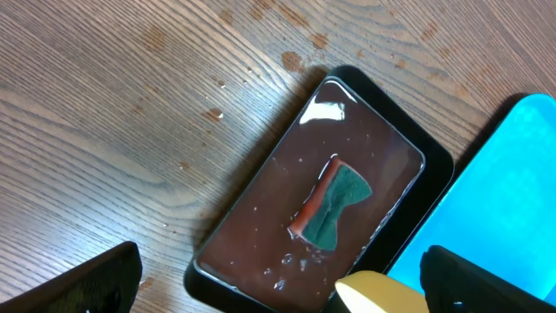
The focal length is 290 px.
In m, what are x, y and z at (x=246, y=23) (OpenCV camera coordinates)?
(-0.031, -0.130, 0.283)

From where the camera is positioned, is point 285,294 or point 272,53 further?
point 285,294

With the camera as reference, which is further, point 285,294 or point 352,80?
point 285,294

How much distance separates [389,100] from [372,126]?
40 mm

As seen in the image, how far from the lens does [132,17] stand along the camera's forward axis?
0.261 m

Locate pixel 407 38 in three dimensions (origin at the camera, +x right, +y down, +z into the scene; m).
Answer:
(0.146, -0.133, 0.323)

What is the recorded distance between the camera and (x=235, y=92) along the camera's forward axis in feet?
0.961

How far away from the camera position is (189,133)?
290 mm

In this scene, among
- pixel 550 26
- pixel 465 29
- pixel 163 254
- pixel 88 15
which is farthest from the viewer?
pixel 550 26

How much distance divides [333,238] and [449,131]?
198 mm

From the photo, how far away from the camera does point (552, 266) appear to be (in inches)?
17.14

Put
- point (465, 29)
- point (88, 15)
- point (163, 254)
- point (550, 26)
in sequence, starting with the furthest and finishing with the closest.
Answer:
1. point (550, 26)
2. point (465, 29)
3. point (163, 254)
4. point (88, 15)

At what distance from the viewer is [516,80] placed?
0.365m

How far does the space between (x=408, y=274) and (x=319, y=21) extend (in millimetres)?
333

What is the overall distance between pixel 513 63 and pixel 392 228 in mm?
260

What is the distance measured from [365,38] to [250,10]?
0.126 metres

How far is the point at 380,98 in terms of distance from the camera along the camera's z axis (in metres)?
0.306

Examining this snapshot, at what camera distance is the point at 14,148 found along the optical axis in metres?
0.259

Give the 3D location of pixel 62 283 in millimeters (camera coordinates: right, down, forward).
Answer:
(-49, 29, 66)

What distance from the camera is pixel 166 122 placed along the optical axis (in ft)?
0.930

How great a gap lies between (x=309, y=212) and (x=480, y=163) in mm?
241

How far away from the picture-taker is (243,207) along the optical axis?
1.024ft

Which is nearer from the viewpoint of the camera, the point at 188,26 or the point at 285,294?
the point at 188,26
